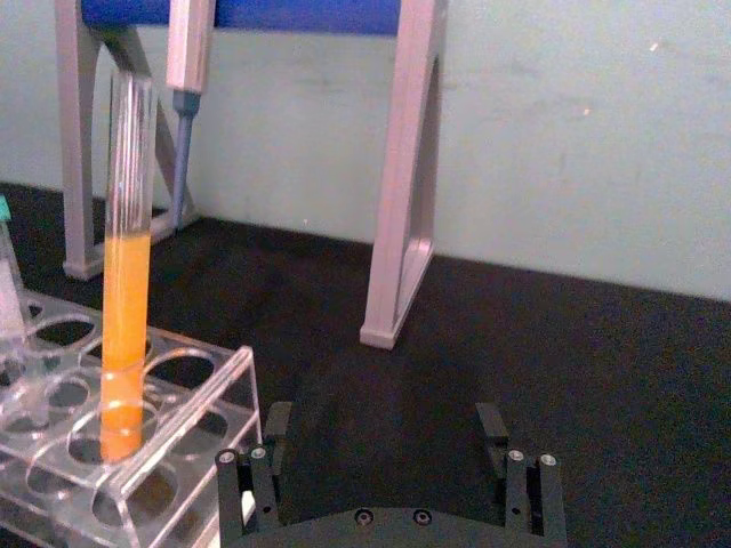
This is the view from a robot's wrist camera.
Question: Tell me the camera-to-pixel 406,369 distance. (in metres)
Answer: Around 0.309 metres

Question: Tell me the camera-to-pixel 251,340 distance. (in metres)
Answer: Around 0.330 metres

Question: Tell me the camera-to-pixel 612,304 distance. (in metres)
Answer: Around 0.396 metres

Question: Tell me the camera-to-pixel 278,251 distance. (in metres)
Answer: Around 0.467 metres

